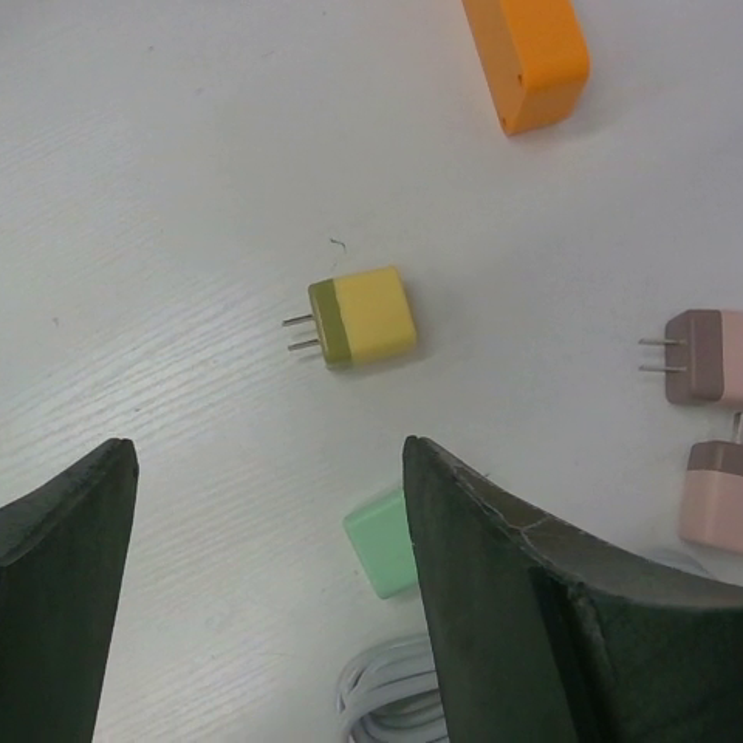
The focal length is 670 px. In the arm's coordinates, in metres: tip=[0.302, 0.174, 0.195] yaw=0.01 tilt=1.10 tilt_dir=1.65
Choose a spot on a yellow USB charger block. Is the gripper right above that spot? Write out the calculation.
Yellow USB charger block: pixel (361, 316)
Where the gripper would land: (316, 485)
Offset right in the picture ≈ 0.023 m
Offset up in the picture ≈ 0.077 m
Picture right, in the arm's axes = (cos(yaw), sin(yaw)) = (cos(0.01), sin(0.01)) = (1.000, 0.010)
Picture up, in the arm's axes = (-sin(yaw), cos(yaw)) = (-0.010, 1.000)
Move = offset right × picture right + offset up × picture up = 0.023 × (1.000, 0.010) + 0.077 × (-0.010, 1.000) = (0.022, 0.077) m
New position = tip + move = (0.302, 0.174) + (0.022, 0.077) = (0.324, 0.251) m
Length of the move = √(0.022² + 0.077²) = 0.080 m
Lined up (within 0.02 m)? 0.080 ≥ 0.02, so no
